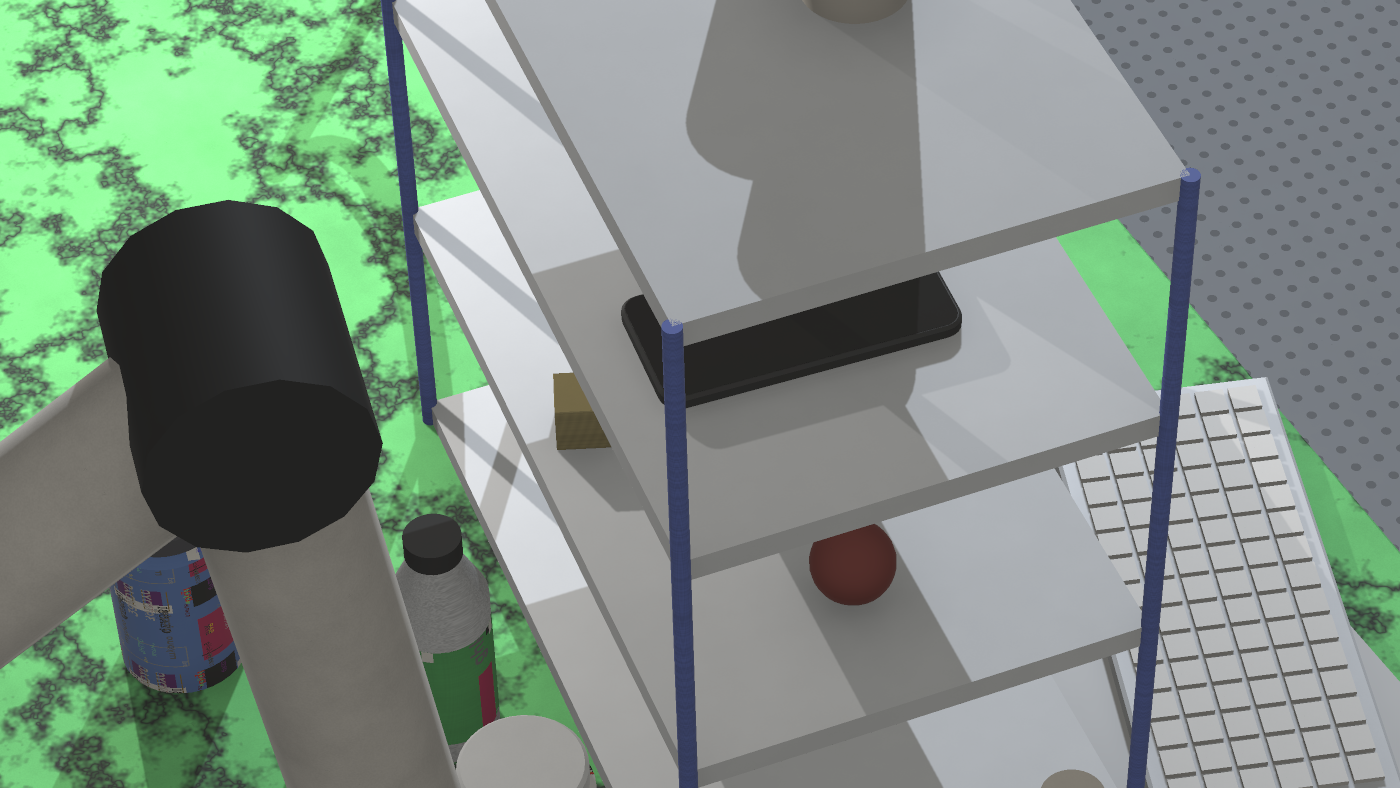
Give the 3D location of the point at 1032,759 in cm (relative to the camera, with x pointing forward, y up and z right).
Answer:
(217.4, -19.0, 17.3)

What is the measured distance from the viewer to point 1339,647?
7.275 feet

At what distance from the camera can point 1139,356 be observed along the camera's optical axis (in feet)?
7.84

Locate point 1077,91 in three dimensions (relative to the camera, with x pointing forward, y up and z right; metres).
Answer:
(1.856, 0.134, 0.167)

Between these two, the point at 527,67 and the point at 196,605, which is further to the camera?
the point at 196,605

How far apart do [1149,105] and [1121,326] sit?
1.44 m

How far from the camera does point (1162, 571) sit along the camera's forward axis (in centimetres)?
200.4

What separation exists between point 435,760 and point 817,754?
1.881ft

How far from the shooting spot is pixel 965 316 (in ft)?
6.47

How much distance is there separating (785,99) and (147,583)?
0.50 meters

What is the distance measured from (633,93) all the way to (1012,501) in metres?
0.35

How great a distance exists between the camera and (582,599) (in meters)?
2.25

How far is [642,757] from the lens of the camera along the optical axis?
7.151 ft

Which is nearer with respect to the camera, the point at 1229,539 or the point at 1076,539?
the point at 1076,539

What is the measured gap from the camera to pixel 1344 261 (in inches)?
144.82

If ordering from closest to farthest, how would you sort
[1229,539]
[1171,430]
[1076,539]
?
[1171,430] < [1076,539] < [1229,539]

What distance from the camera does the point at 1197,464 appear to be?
230.9cm
